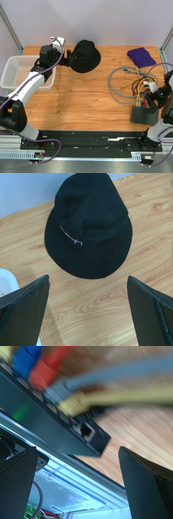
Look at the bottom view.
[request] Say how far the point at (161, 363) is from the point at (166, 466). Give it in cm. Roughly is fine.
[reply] Straight line: 15 cm.
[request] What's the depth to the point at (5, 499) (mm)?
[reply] The point at (5, 499) sits about 84 mm away.
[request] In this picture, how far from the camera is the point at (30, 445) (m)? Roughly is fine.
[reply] The depth is 0.29 m.
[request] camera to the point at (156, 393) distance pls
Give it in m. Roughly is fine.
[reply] That's 0.15 m.
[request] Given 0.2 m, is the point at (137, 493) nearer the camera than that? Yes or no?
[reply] yes
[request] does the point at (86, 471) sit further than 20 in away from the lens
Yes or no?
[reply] no
